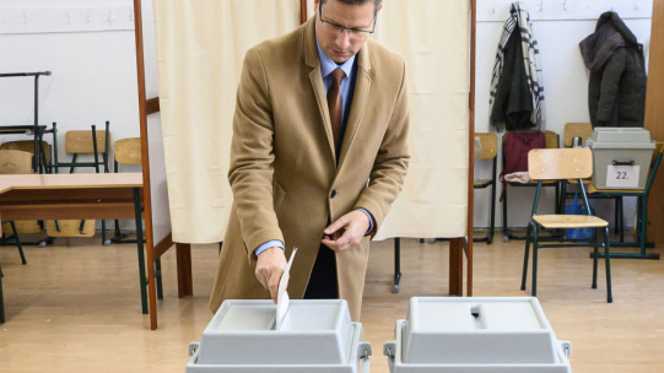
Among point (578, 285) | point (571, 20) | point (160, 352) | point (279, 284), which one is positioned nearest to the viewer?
point (279, 284)

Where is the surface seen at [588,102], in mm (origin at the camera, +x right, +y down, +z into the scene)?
(1946, -638, 5603)

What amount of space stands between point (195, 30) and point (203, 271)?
1.83 m

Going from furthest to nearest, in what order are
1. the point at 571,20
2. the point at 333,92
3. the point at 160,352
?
the point at 571,20, the point at 160,352, the point at 333,92

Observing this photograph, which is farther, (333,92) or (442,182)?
(442,182)

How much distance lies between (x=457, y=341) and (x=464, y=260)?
3675 mm

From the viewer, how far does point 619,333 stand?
3.71 m

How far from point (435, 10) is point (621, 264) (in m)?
2.26

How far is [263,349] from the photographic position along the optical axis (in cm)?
138

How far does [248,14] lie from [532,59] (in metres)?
2.49

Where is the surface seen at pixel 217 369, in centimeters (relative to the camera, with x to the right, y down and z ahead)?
(-21, 33, 136)

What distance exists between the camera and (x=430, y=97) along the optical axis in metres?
3.81

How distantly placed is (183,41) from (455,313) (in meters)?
2.72

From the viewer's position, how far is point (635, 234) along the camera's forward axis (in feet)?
17.8

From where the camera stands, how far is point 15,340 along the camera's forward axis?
3.89m

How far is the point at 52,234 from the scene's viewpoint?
18.6ft

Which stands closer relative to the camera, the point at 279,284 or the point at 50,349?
the point at 279,284

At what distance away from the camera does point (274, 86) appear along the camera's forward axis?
70.4 inches

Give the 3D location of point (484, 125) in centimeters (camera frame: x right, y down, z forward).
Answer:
(117, -47, 571)

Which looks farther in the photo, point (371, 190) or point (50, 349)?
point (50, 349)

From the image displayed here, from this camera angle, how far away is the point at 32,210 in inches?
168

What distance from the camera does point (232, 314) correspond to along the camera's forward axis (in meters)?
1.53

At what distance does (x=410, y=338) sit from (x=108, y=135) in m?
4.91
